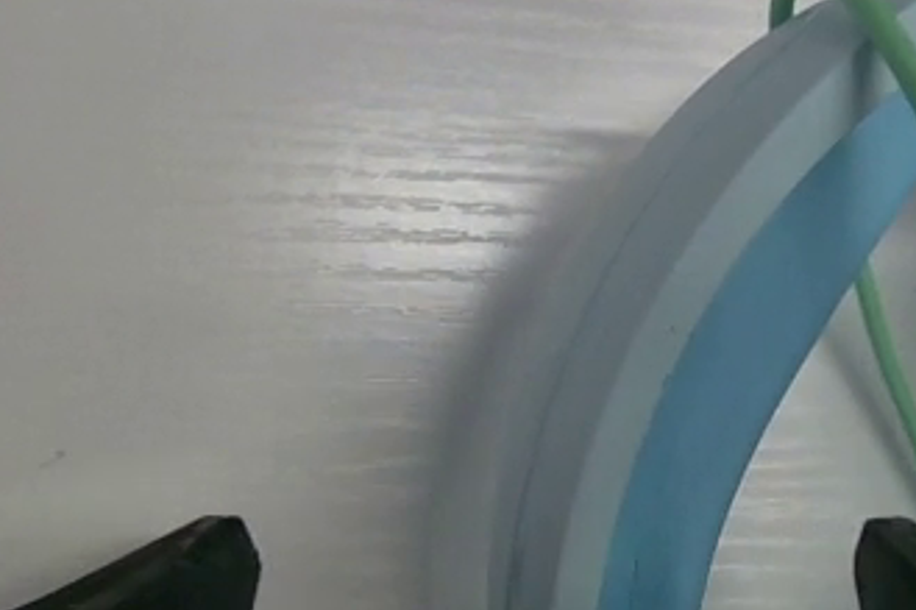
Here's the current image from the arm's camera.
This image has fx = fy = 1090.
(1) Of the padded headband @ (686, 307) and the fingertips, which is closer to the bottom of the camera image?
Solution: the fingertips
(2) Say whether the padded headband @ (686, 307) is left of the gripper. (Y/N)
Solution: N
